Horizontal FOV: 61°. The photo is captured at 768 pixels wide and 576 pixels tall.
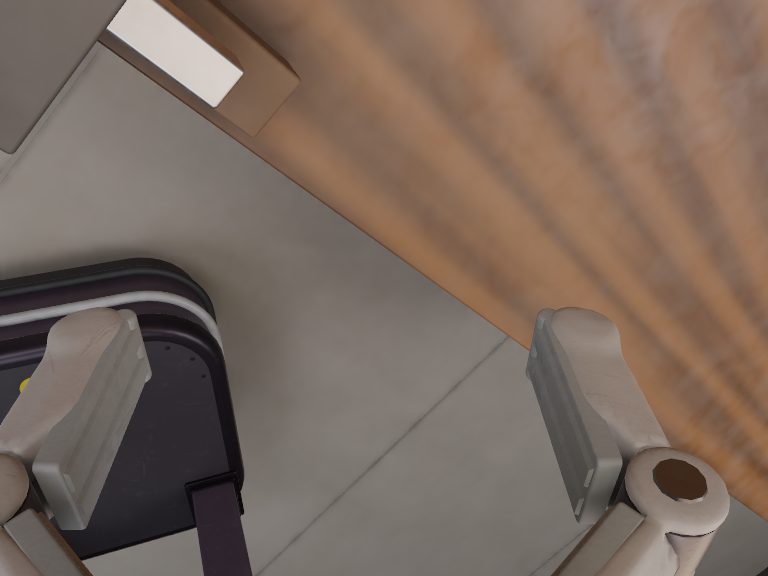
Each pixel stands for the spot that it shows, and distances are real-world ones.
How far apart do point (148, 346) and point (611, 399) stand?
3.444ft

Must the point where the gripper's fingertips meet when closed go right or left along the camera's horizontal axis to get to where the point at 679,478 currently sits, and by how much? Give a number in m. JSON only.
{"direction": "right", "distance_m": 0.047}

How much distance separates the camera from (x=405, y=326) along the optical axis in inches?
63.66

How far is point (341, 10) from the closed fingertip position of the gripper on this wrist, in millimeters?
241

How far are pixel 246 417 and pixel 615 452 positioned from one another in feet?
5.222

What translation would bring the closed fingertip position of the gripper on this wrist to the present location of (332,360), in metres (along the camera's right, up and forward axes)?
(-0.118, -0.168, 1.479)

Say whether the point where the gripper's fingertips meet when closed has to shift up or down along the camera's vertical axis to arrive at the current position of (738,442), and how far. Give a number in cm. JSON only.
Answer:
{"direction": "down", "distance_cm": 16.6}

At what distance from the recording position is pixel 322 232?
1.373 m

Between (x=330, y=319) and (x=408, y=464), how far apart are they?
661mm

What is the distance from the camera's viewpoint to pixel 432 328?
5.426ft

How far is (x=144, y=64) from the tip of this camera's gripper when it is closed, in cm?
23.3

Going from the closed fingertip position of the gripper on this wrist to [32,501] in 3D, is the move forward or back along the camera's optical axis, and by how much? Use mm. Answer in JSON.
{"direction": "back", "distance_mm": 33}

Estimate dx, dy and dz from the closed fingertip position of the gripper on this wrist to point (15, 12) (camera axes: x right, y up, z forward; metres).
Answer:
(-0.103, 0.092, 0.078)

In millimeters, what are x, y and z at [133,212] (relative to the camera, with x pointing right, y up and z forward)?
(-462, 139, 1205)

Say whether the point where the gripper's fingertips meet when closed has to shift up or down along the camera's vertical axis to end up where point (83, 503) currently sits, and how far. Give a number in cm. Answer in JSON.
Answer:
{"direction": "down", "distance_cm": 2.2}

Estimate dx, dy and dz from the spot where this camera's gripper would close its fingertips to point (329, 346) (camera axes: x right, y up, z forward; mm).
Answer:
(-123, -131, 1448)

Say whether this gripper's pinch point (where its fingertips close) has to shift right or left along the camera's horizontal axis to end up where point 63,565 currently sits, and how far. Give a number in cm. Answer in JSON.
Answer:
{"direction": "left", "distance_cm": 2.9}

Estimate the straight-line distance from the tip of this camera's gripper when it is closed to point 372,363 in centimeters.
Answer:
154.4

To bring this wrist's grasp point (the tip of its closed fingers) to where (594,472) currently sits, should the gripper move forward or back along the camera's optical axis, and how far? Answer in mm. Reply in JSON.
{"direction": "back", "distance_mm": 29}

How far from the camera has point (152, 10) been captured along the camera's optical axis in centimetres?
22.7
